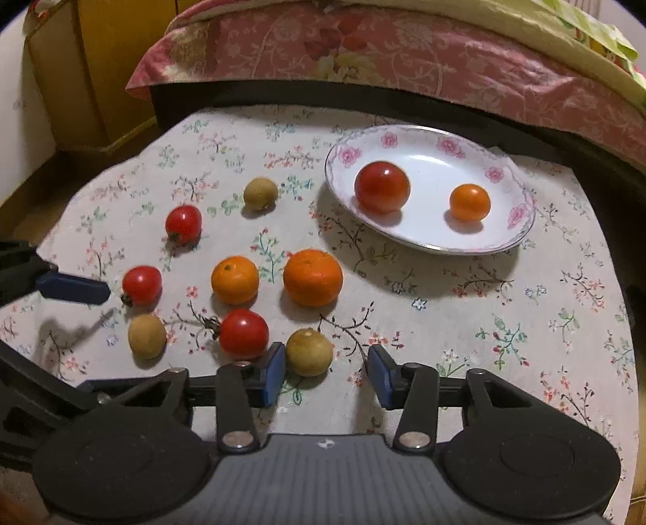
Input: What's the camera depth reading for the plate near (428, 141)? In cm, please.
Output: Roughly 28.2 centimeters.
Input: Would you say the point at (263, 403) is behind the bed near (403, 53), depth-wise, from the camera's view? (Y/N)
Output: N
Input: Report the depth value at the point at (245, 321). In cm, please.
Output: Estimated at 15.8 centimeters.
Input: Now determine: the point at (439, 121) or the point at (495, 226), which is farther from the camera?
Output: The point at (439, 121) is farther.
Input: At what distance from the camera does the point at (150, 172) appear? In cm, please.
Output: It's 29.0 centimeters away.
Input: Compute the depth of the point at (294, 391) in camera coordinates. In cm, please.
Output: Looks like 15.9 centimeters.
